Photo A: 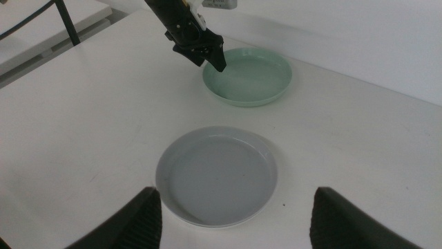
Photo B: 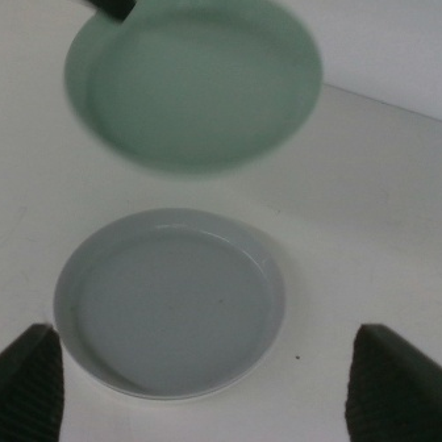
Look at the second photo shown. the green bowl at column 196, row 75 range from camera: 42.8 cm
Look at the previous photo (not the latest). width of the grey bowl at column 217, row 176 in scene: 18.5 cm
